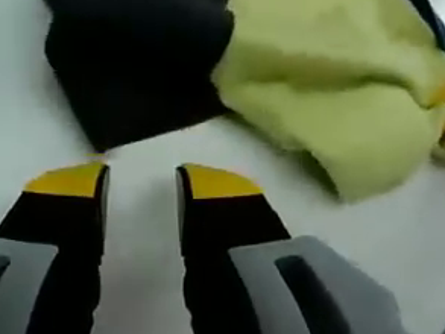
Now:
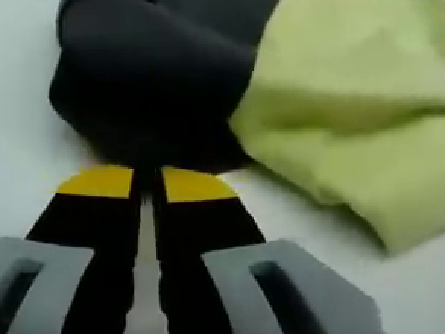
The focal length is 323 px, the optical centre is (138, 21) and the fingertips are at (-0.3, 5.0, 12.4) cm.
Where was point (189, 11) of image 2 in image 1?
out of view
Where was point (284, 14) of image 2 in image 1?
out of view
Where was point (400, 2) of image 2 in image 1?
out of view
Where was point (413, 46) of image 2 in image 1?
[365, 22]
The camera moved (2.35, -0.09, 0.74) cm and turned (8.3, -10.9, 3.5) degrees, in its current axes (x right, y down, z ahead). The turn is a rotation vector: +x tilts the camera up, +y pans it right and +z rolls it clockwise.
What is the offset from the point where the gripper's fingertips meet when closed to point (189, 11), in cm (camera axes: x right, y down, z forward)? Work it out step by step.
Match in image 1: out of view, so can't triangulate
Depth ≈ 18.8 cm
Right of the camera = (x − centre x) × depth / focal length = (189 − 138) × 18.8 / 323 = 3.0 cm
Down from the camera = (y − centre y) × depth / focal length = (11 − 21) × 18.8 / 323 = -0.6 cm
From the fingertips = (right, down, depth) − fingertips = (3.0, -0.6, 18.8) − (-0.3, 5.0, 12.4) = (3.3, -5.6, 6.4) cm
Between the fingers? no
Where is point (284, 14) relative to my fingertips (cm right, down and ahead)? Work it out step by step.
Match in image 1: out of view, so can't triangulate
Depth ≈ 19.3 cm
Right of the camera ≈ 9.4 cm
Down from the camera ≈ -0.5 cm
From the fingertips = (right, down, depth) − fingertips = (9.4, -0.5, 19.3) − (-0.3, 5.0, 12.4) = (9.7, -5.5, 6.9) cm
Between the fingers? no
